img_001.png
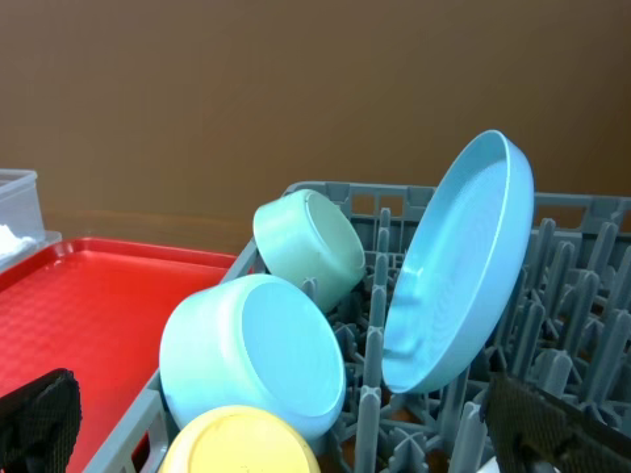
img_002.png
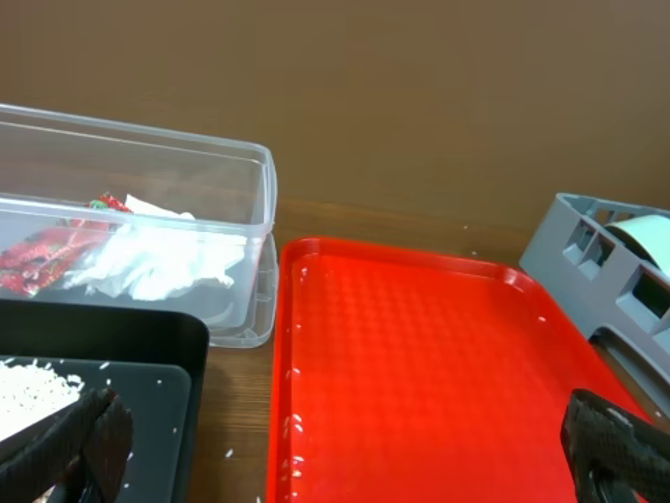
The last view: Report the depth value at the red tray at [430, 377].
0.363 m.
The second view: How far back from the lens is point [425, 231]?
0.614 m.
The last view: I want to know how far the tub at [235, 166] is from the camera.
0.453 m.
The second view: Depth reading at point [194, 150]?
0.441 m.
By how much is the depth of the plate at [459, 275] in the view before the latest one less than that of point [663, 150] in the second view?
0.322 m.
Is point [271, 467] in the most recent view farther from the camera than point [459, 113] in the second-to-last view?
No.
